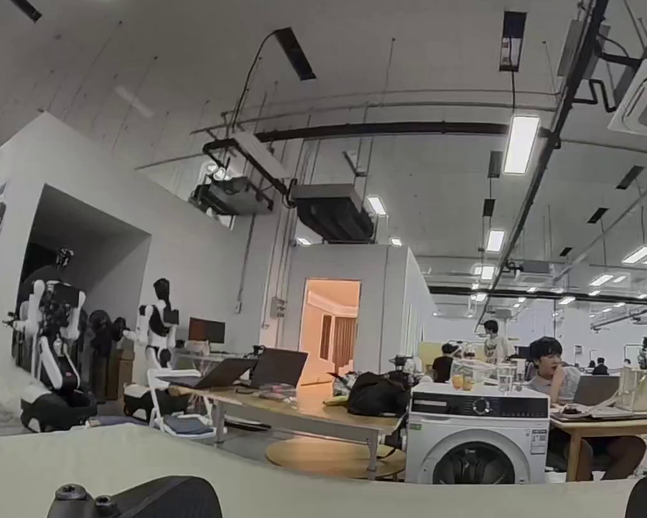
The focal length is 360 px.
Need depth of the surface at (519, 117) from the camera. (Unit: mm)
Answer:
About 3125 millimetres
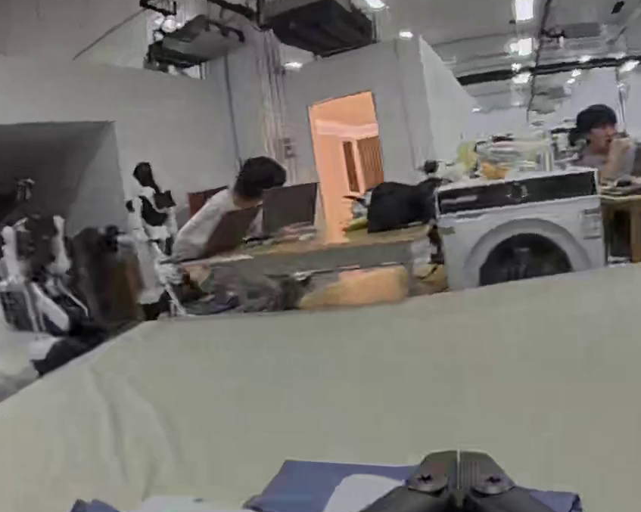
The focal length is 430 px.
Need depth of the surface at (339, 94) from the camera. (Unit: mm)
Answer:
About 6453 millimetres
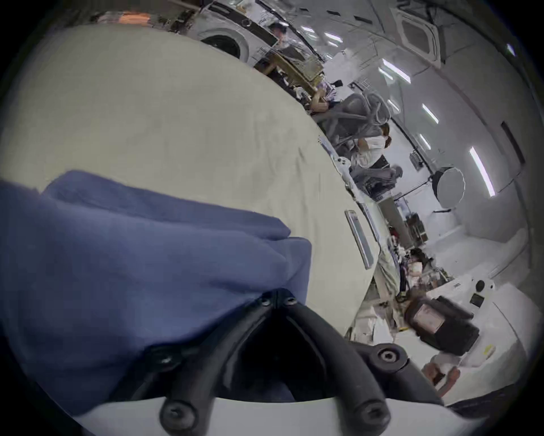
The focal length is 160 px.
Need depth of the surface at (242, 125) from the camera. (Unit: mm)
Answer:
About 212 millimetres
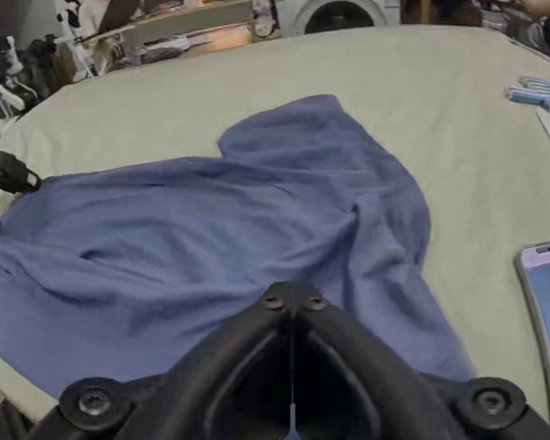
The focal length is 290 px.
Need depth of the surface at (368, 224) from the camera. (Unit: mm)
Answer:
About 217 millimetres
